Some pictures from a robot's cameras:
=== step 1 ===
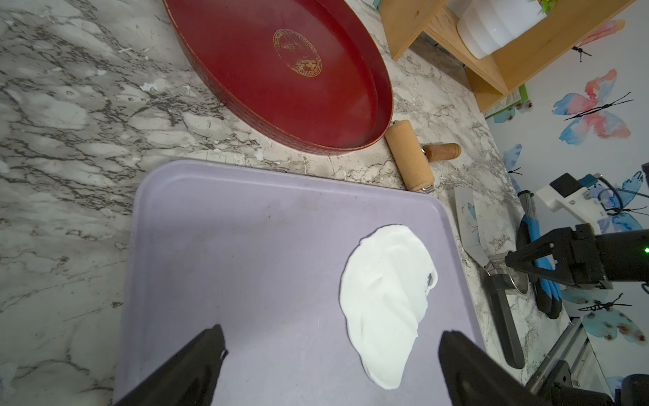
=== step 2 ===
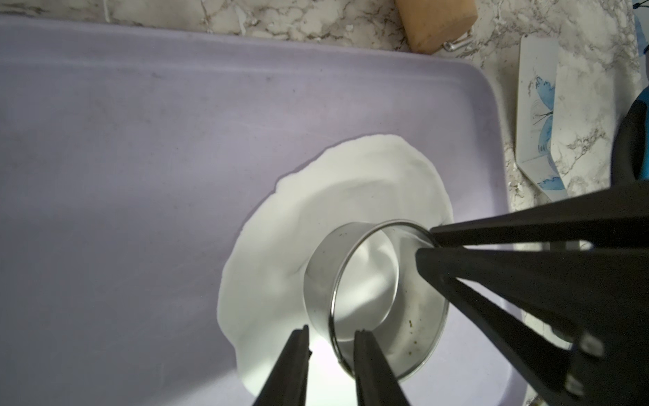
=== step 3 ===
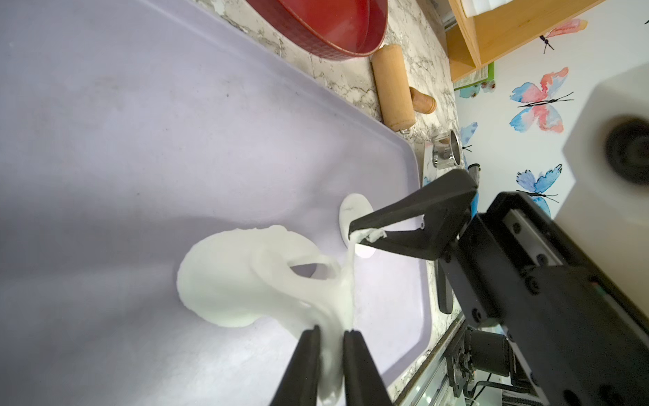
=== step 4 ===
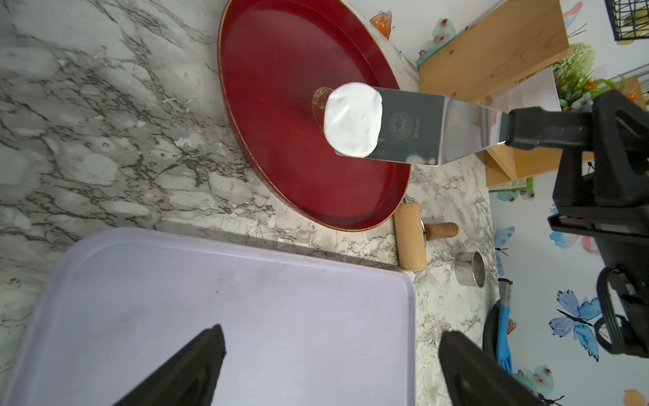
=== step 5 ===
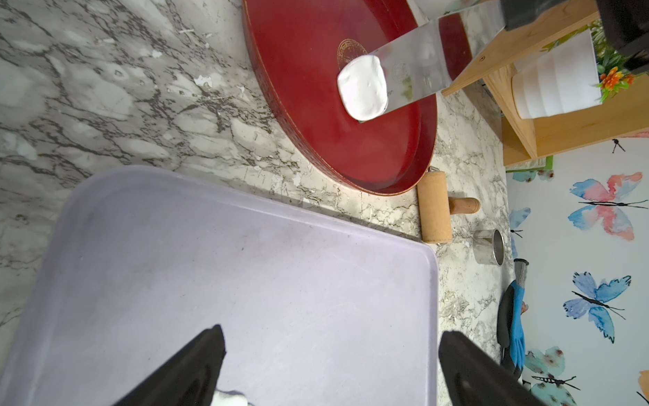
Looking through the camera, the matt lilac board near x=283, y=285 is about 20 centimeters away.
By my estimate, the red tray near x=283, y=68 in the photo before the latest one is 28 centimeters from the camera.
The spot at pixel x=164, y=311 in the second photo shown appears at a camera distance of 10 centimeters.
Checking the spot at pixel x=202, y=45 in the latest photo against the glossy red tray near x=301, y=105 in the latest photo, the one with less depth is the spot at pixel x=202, y=45 in the latest photo.
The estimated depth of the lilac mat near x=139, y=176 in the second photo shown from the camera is 10 centimeters.
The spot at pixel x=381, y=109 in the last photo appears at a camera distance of 27 centimeters.
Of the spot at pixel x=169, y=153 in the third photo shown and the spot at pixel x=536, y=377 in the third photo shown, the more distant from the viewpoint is the spot at pixel x=169, y=153 in the third photo shown.
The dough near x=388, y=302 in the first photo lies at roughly 26 centimeters from the camera.
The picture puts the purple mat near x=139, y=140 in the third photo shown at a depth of 12 centimeters.
